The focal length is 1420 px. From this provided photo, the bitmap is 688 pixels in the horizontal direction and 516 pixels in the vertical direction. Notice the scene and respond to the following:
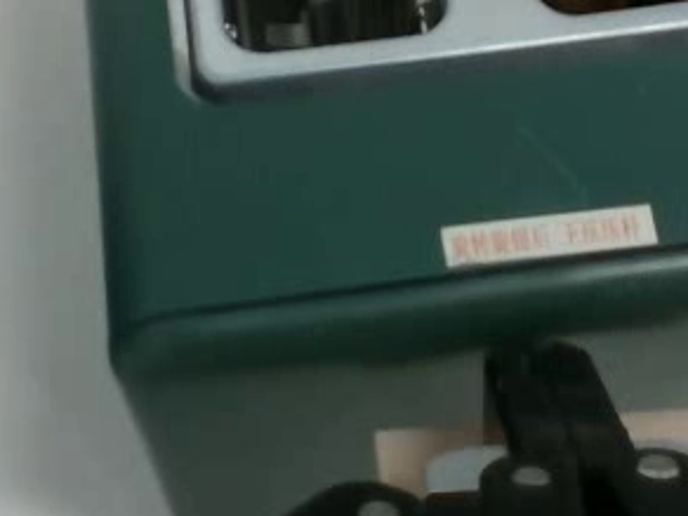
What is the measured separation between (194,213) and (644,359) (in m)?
0.07

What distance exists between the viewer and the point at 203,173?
206 millimetres

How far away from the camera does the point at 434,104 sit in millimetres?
210

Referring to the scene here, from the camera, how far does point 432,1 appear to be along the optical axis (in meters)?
0.23

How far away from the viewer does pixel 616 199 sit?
0.667ft

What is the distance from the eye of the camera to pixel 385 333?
0.20 meters

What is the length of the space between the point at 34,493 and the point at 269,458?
129 mm

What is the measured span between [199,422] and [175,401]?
0.43 inches

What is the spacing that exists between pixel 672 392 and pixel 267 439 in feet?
0.22

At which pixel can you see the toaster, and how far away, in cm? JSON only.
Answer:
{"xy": [503, 189], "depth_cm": 20.4}

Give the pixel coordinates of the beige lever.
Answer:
(420,453)

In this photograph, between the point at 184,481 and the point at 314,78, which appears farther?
the point at 184,481

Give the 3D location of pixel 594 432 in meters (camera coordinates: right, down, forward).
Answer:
(0.029, 0.020, 0.166)

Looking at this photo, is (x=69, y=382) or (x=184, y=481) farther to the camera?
(x=69, y=382)

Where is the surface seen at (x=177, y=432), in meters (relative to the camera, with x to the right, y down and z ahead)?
(-0.026, 0.027, 0.223)

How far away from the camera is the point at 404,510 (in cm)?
14.4

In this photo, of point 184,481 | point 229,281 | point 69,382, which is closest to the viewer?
point 229,281

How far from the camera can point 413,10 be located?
9.53 inches

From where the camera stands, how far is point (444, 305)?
0.20 meters
